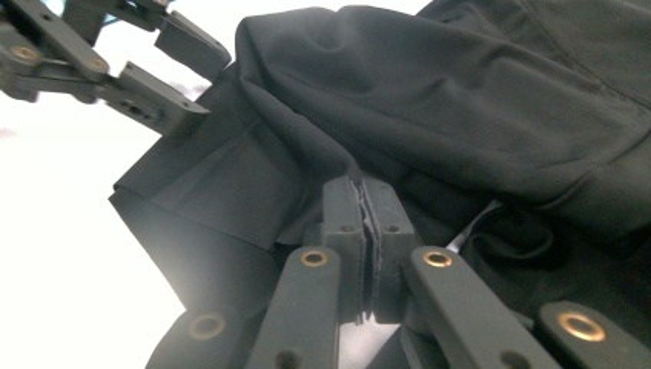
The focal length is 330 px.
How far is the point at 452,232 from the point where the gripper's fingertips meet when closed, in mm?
55

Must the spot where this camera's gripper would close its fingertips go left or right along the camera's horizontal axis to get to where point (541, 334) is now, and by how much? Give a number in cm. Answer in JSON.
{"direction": "right", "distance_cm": 2.7}

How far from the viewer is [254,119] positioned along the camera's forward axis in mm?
180

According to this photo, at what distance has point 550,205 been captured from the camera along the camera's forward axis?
131 millimetres

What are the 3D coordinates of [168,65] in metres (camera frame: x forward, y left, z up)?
(0.234, 0.111, 0.084)

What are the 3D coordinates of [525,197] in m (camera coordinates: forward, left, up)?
(0.133, -0.081, -0.005)

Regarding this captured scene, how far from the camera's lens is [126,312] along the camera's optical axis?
0.470ft

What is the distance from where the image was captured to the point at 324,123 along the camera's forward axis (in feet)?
0.566

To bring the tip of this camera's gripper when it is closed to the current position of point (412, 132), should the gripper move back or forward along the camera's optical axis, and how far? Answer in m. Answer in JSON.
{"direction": "forward", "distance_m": 0.044}

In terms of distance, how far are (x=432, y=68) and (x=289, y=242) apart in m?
0.126

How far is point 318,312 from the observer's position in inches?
2.16

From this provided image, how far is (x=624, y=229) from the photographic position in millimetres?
124

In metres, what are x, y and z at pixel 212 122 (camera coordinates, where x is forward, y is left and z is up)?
(0.173, 0.058, 0.032)

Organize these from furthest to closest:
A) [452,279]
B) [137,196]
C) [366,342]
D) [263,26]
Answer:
[263,26] > [137,196] > [366,342] > [452,279]

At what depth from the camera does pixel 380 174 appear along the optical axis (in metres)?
0.160

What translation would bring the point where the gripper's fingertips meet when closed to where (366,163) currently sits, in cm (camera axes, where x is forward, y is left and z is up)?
(5.0, -1.1, 1.6)

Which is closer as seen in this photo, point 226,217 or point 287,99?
point 226,217

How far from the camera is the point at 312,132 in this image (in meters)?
0.165

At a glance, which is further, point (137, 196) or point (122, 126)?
point (122, 126)

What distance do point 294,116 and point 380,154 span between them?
4.8 cm

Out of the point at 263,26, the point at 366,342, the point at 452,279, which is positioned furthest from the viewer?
the point at 263,26

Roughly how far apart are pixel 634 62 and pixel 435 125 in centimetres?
13.5

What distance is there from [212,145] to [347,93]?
0.249ft

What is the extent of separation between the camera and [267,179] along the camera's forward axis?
162 millimetres

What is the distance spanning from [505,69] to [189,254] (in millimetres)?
184

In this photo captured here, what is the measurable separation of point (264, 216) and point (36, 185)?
14.1cm
